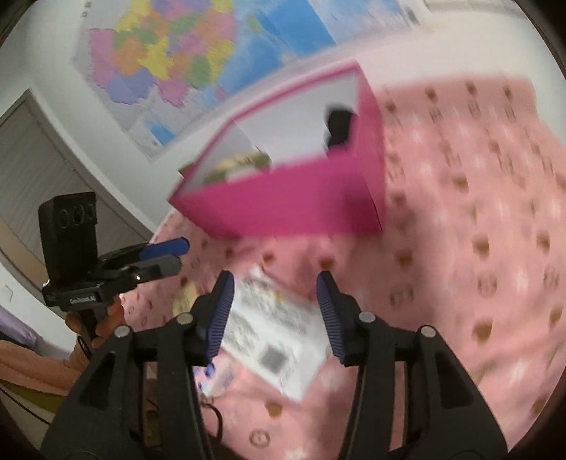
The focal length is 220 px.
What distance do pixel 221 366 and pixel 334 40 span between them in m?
0.46

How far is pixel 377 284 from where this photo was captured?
0.558 feet

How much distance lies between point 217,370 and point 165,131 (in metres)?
0.67

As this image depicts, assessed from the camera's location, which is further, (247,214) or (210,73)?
(210,73)

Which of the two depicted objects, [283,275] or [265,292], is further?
[283,275]

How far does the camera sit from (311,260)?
230 millimetres

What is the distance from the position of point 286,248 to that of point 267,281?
51 millimetres

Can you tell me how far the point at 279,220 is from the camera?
24.3 centimetres

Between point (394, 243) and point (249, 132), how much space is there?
38.2 centimetres

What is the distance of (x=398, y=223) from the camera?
0.639ft

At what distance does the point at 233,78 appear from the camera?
376 mm

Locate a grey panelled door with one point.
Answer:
(39, 166)

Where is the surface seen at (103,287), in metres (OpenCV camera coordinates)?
(-0.128, 0.049, 0.120)

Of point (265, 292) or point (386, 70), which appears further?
point (386, 70)

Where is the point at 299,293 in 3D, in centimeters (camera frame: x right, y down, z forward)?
(2.5, 7.1, 21.1)

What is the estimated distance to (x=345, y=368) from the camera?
0.446 feet

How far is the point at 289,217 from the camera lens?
0.753 ft

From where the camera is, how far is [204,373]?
0.17 meters
